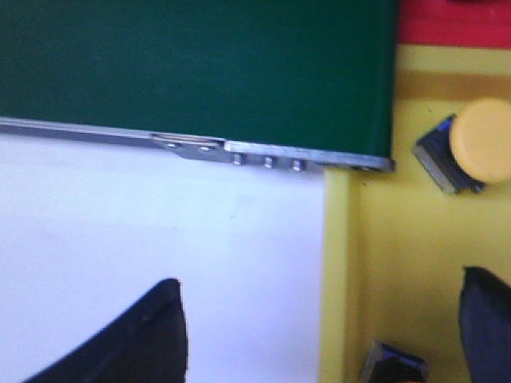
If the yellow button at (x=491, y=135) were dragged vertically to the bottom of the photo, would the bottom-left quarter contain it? No
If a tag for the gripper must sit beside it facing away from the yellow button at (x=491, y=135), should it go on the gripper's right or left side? Left
